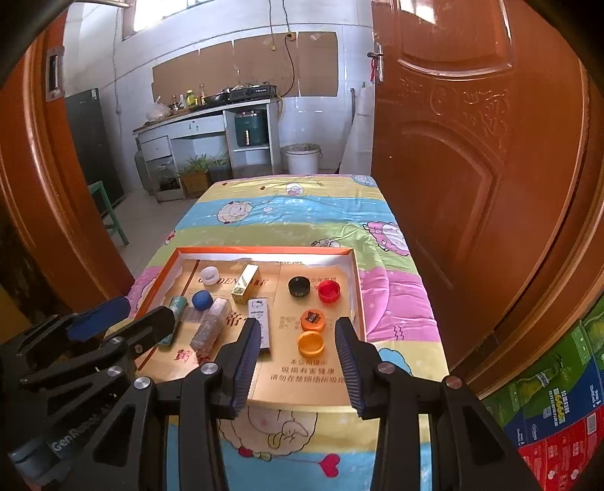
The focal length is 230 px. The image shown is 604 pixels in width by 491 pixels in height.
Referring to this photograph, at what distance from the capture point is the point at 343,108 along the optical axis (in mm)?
1694

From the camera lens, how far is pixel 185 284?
13.49 inches

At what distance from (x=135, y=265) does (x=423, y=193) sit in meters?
1.596

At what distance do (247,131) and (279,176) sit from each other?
1.202 metres

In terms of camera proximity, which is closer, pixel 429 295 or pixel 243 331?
pixel 243 331

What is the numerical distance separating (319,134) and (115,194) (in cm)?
239.0

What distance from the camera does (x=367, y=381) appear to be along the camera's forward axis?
0.241 ft

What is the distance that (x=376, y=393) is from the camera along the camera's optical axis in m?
0.071

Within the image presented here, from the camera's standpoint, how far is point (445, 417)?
0.052m

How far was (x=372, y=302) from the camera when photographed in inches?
11.87

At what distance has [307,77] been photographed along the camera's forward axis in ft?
4.965

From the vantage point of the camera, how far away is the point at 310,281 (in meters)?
0.336

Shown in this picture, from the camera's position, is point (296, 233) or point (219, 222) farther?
point (219, 222)

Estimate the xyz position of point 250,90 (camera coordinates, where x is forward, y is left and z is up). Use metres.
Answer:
(1.226, 0.341, 1.182)

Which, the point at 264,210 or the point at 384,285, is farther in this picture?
the point at 264,210

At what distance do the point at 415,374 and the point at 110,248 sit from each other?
0.495m

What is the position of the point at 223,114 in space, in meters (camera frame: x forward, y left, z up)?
(1.339, 0.550, 1.068)

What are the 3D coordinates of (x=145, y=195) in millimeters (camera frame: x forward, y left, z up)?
(2079, 1728, 764)

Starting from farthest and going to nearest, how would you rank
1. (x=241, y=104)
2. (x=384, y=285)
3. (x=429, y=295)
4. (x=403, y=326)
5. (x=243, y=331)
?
(x=241, y=104)
(x=429, y=295)
(x=384, y=285)
(x=403, y=326)
(x=243, y=331)

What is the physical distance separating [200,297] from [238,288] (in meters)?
0.058

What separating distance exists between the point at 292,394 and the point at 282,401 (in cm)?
1.3

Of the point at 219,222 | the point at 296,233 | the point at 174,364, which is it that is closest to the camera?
the point at 174,364

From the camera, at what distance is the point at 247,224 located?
46.6 cm
